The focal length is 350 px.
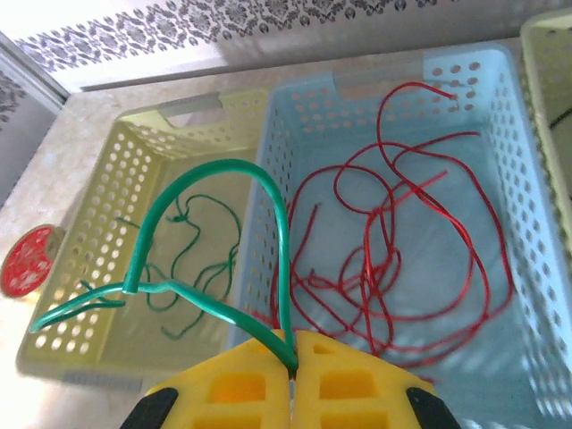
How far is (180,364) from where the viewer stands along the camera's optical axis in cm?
33.9

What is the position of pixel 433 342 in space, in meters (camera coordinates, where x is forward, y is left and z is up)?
(0.275, -0.116, -0.098)

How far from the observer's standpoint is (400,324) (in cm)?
28.9

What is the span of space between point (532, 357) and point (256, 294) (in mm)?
204

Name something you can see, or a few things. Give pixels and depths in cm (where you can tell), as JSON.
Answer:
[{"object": "blue basket", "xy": [500, 98], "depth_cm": 28.7}, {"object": "red cables", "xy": [393, 259]}]

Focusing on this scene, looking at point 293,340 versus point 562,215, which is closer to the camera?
point 293,340

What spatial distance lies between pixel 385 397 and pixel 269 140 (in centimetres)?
28.9

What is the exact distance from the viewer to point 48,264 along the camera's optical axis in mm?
414

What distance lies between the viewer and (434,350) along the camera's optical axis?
0.273 metres

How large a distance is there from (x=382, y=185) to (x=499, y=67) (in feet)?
0.449

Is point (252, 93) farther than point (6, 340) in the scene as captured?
No

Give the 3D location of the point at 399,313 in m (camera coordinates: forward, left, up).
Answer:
(0.293, -0.095, -0.079)

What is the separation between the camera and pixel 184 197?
0.438m

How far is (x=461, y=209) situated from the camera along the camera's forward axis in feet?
1.034

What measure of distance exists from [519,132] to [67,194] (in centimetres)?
57.4

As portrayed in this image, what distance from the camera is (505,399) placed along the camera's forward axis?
9.64 inches

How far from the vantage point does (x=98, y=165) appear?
393 mm

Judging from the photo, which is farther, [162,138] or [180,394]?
[162,138]
